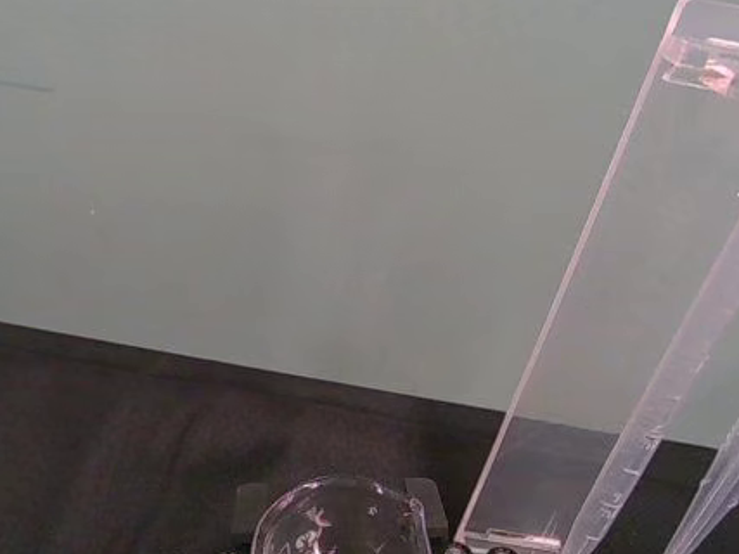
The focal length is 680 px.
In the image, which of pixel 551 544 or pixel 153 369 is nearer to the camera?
pixel 551 544

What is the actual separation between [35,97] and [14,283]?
0.753 ft

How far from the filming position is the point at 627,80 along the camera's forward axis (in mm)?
586

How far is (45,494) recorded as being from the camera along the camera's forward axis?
0.229 meters

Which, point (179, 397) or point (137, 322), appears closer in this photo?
point (179, 397)

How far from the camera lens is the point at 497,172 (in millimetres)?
641

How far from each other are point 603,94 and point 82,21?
45.2 centimetres

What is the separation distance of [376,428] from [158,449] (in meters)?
0.089

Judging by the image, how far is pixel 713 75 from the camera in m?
0.140

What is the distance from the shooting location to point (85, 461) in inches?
9.60

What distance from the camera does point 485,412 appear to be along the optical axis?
1.010 ft

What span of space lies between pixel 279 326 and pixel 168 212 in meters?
0.181

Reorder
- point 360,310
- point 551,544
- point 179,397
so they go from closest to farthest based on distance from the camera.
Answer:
point 551,544 → point 179,397 → point 360,310

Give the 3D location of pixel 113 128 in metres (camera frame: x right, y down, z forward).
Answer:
(-0.242, -0.140, 0.624)

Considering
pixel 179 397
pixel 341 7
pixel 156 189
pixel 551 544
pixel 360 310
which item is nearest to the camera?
pixel 551 544

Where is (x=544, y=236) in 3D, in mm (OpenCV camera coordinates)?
(168, -40, 678)

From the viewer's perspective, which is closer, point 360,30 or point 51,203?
point 360,30

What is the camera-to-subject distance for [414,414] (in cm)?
29.7

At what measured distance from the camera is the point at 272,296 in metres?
0.738

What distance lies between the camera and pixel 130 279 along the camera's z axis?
2.377 ft

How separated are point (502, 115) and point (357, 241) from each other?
0.612ft

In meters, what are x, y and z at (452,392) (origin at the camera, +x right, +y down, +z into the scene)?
(0.096, 0.135, 0.811)

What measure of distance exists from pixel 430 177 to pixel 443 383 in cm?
27.0
